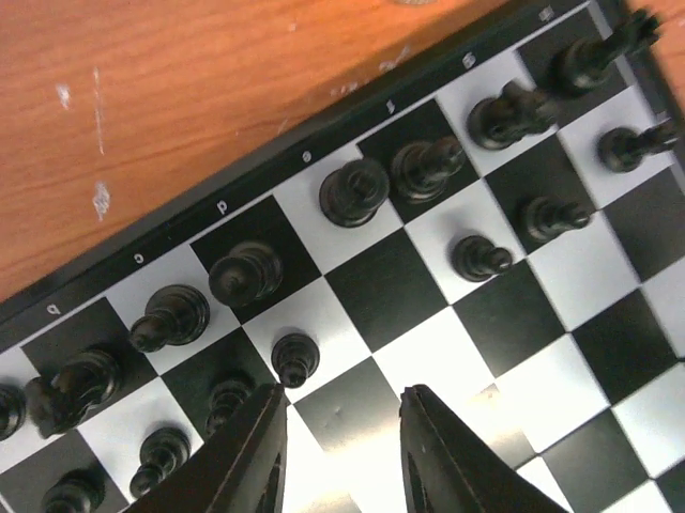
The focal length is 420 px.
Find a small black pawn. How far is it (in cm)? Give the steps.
Position in the image: (165, 449)
Edge pixels: (134, 475), (184, 435)
Apparent span = √((184 − 134)² + (475 − 435)²) = 64 px
Physical span ≈ 1.9 cm
Distance from the camera = focal length × physical span / apparent span = 420 × 1.9 / 64 = 12.5 cm
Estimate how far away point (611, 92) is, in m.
0.144
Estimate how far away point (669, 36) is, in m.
0.162
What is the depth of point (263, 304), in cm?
13.8
